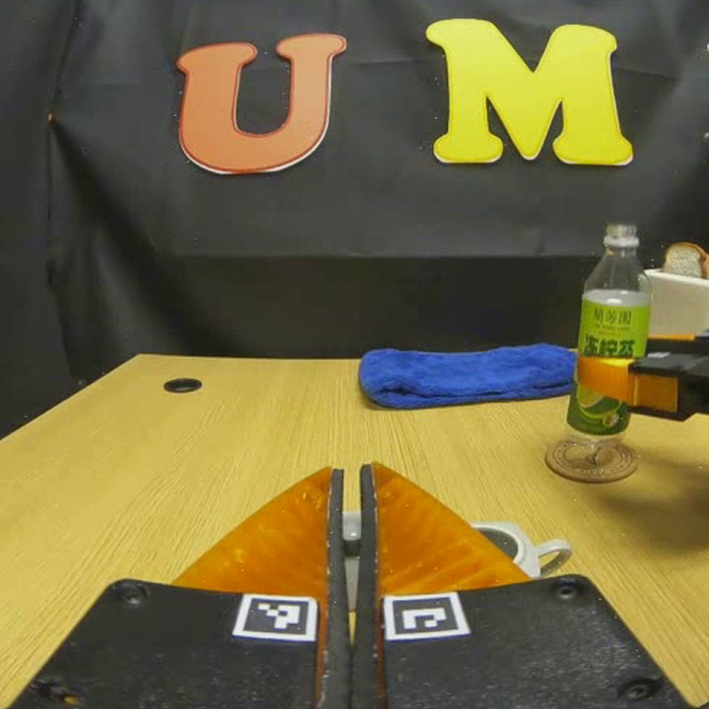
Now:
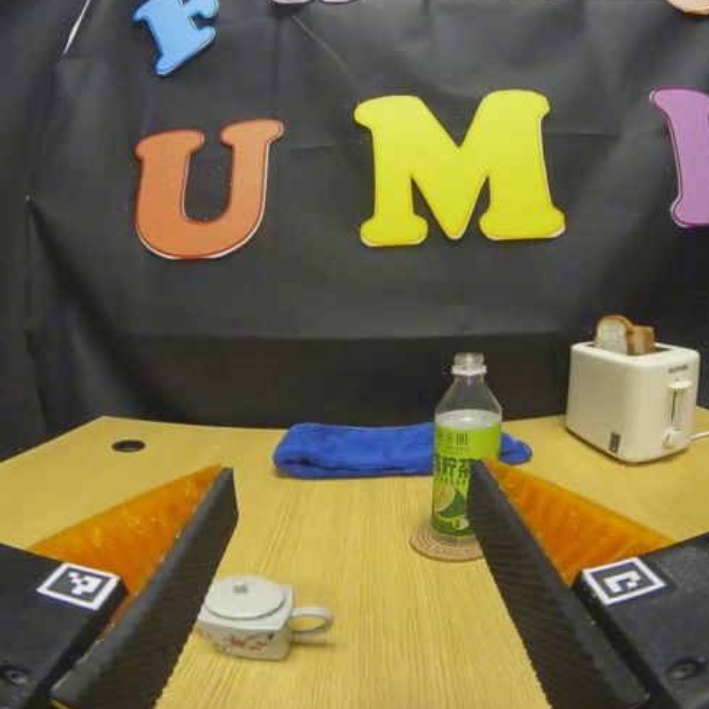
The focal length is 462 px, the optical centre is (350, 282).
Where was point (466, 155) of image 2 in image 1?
[540, 80]
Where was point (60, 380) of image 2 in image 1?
[85, 316]
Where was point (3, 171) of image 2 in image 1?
[25, 88]
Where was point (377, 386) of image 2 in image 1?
[450, 311]
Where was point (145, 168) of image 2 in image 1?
[190, 81]
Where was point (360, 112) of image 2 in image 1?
[432, 31]
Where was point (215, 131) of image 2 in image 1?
[270, 44]
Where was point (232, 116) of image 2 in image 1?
[288, 31]
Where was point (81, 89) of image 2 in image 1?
[112, 6]
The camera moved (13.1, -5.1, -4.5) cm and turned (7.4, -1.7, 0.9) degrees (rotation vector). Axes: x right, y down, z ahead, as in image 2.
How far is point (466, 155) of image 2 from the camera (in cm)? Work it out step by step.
Match in image 1: (540, 80)
Lens distortion: too large to triangulate
Depth by eye: about 72.0 cm
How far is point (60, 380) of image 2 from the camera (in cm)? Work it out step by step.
Match in image 1: (85, 316)
Lens distortion: too large to triangulate
Depth by eye: about 80.0 cm
